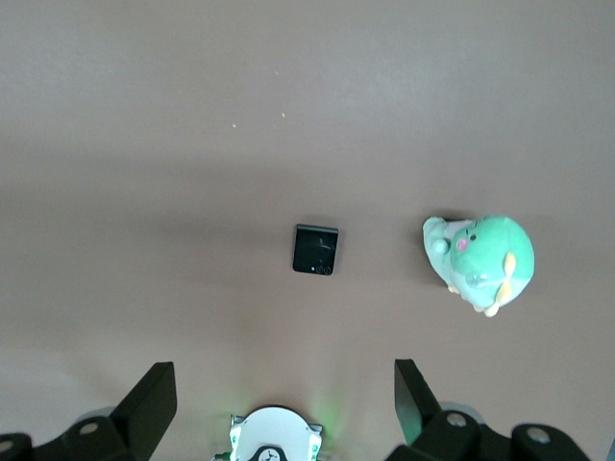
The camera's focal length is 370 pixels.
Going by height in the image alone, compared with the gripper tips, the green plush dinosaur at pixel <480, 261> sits higher.
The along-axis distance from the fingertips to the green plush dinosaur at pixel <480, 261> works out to 29.8 centimetres.
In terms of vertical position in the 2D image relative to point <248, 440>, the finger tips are further up.
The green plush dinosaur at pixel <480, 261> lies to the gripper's right.
